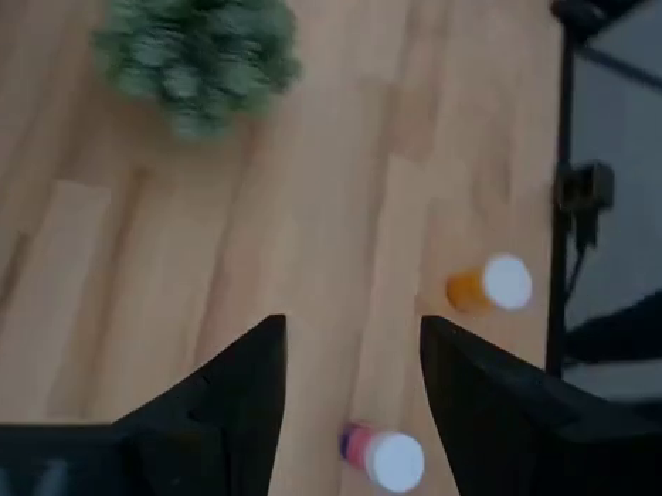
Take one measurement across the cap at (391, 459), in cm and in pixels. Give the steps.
Real size ≈ 4.1 cm
Opposite edges: (369, 448), (422, 475)
Apparent size = √((422 - 369)² + (475 - 448)²) = 59 px
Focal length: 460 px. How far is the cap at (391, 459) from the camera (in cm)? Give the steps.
Depth = focal length × real size / apparent size = 460 × 4.1 / 59 = 32.0 cm
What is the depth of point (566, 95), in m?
0.535
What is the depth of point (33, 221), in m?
0.348
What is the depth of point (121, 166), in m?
0.375
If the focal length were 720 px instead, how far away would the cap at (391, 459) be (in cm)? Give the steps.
Depth = focal length × real size / apparent size = 720 × 4.1 / 59 = 50.0 cm
